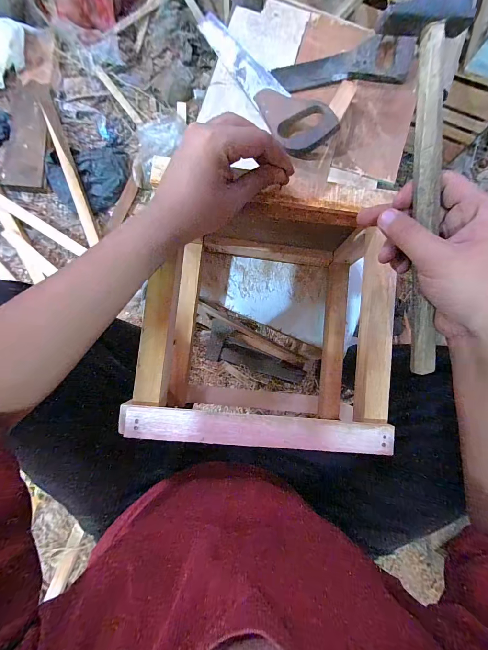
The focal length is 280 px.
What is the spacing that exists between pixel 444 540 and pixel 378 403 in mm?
148

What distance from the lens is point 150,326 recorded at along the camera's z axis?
30.2cm

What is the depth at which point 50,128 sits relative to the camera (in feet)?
2.90

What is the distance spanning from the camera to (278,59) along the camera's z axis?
1.858ft

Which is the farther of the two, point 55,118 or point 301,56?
point 55,118

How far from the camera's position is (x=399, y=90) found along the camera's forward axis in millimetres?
560

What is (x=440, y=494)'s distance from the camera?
0.29 m

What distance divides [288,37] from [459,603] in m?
0.89

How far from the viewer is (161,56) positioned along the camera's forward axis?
3.295 feet

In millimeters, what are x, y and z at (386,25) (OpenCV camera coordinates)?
(100, -207, 196)

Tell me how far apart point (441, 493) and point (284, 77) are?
2.416 ft

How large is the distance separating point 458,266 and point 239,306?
338mm

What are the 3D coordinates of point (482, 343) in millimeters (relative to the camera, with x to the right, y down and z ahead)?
(184, 16, 206)

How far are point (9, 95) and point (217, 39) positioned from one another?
77.8 centimetres

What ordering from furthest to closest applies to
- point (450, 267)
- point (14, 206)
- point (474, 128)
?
point (14, 206)
point (474, 128)
point (450, 267)

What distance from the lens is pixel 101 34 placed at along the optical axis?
1024 mm

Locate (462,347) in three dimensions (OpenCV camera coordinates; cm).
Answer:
(18.3, 2.0, 22.5)

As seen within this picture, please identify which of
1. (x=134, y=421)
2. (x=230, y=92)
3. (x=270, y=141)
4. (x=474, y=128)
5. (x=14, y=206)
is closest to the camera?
(x=270, y=141)

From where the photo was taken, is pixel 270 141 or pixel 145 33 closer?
pixel 270 141

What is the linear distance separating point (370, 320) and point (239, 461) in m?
0.26

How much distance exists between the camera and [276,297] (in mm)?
504

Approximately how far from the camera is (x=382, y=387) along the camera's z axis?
304 mm

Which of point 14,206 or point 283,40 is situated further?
point 14,206
